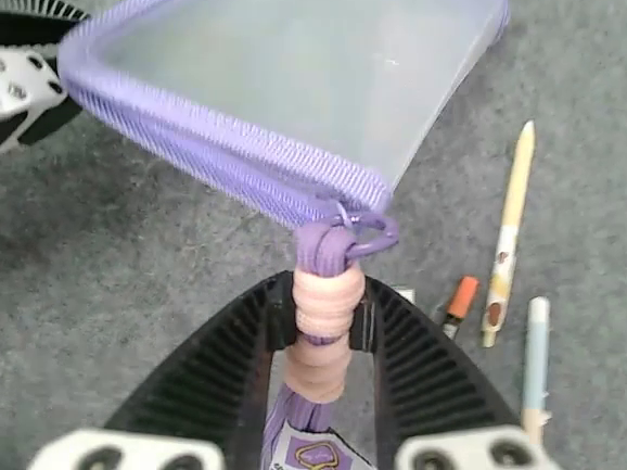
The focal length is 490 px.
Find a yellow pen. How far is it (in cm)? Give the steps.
Position in the image: (509, 221)
Opposite edges: (489, 346), (531, 120)
Apparent size = √((531 − 489)² + (346 − 120)²) = 230 px
Real size ≈ 15.1 cm
Distance from the camera = focal length × real size ÷ apparent size = 490 × 15.1 ÷ 230 = 32.2 cm
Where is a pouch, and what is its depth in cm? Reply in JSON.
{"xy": [293, 56], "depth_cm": 26.5}
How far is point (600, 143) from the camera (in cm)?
34.3
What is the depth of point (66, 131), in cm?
25.8
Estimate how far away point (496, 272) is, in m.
0.315
